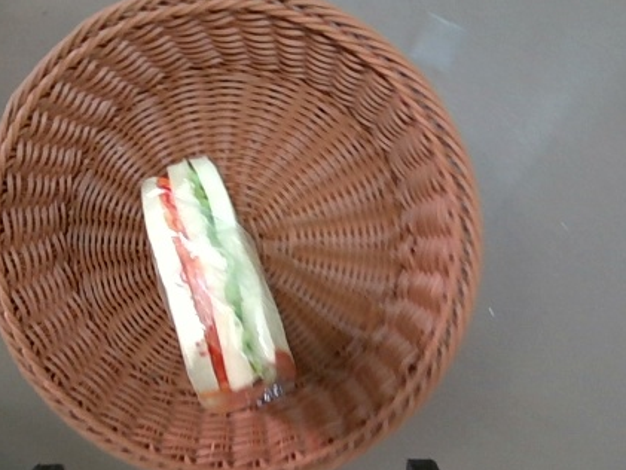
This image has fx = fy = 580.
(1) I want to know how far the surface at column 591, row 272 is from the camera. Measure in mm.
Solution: 389
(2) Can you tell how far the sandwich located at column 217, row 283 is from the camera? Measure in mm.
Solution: 300
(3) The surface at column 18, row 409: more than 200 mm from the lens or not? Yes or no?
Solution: Yes
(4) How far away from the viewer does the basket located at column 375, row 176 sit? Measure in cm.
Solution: 37.1
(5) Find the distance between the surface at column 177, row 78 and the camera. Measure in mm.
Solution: 365
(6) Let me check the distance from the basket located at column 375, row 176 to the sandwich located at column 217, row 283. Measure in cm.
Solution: 13.0
